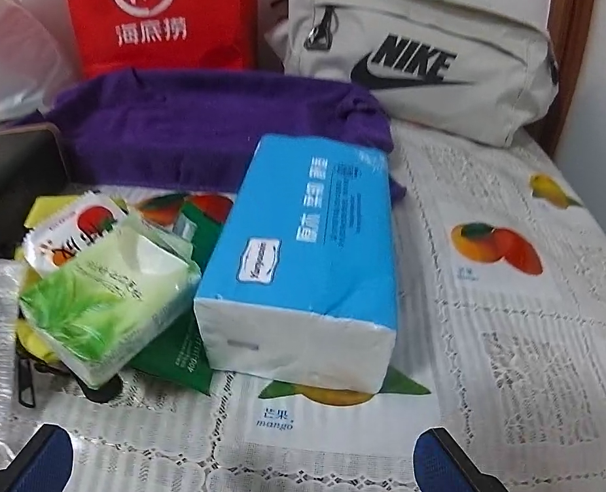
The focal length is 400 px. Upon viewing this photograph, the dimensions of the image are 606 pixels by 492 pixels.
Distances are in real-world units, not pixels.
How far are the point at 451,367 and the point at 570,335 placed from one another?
0.113 meters

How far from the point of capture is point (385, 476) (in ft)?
0.524

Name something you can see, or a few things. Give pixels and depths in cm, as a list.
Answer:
- blue tissue pack [304, 255]: 18.0 cm

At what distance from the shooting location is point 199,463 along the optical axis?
15.6 cm

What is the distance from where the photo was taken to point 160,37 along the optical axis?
437 millimetres

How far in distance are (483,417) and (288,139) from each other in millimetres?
208

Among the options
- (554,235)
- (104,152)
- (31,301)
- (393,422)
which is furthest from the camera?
(554,235)

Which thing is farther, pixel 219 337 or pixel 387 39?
pixel 387 39

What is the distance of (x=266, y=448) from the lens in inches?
6.53

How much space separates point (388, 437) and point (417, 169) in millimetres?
265

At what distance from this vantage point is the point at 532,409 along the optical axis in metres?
0.191

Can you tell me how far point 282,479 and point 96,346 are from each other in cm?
10.0

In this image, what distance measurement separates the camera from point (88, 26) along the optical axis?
0.422m

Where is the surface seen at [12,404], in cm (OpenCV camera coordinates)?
(-14.0, 7.3, 14.7)

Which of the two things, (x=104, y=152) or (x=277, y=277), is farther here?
(x=104, y=152)

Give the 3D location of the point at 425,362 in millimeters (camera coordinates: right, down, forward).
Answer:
(69, 62, 210)

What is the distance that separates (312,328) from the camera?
0.165 metres

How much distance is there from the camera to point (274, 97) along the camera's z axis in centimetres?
45.4
